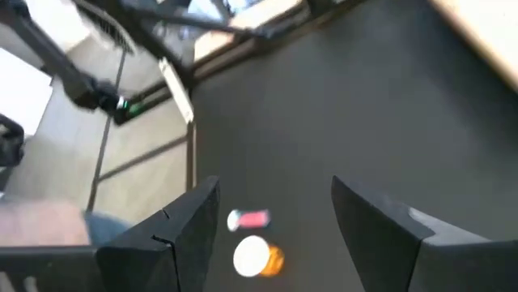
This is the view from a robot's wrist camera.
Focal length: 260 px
**Question:** The white cap at (252, 250): how wide? I need it in mm.
**Answer:** 55 millimeters

**Question:** How far away does the white cap at (252, 250) sit from the point where this was shot? I need it in mm.
**Answer:** 346 millimeters

